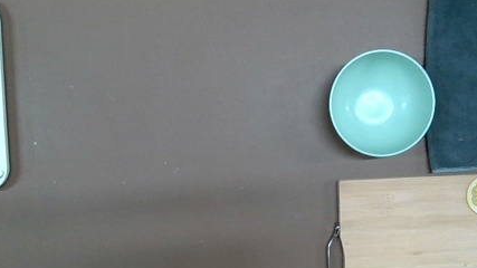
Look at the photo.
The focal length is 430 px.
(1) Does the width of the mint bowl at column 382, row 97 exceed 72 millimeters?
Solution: yes
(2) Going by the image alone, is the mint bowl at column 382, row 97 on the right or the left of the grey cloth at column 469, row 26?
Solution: left
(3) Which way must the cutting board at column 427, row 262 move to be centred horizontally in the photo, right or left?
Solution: left
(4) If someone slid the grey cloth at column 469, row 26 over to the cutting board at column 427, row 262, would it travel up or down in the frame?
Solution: down
